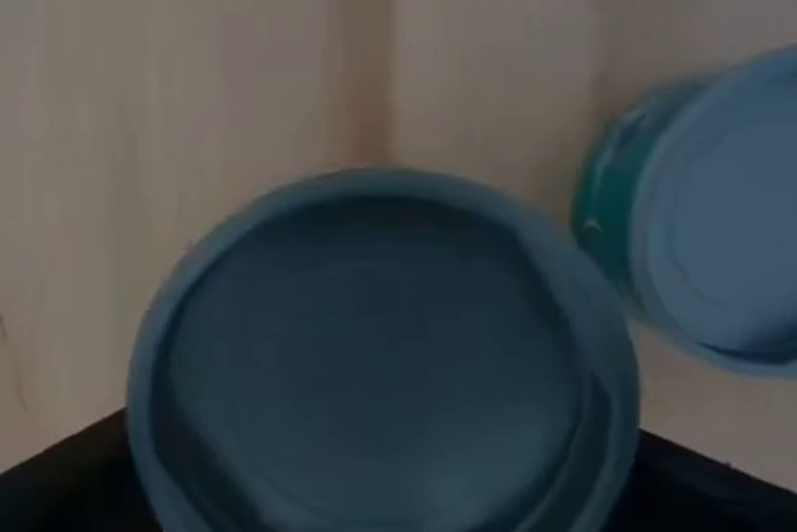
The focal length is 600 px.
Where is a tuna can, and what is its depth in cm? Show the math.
Position in the image: (757, 204)
Edge pixels: (738, 65), (738, 369)
Size in pixels = 369 - 65 = 304 px
True size ≈ 6.2 cm
Distance = focal length · true size / size in pixels = 600 · 6.2 / 304 = 12.2 cm
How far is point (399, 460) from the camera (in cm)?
9.1
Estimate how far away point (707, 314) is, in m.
0.131
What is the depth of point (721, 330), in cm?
13.2
